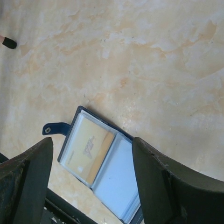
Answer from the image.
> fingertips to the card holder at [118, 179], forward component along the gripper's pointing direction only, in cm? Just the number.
2.3
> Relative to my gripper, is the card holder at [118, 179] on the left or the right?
right
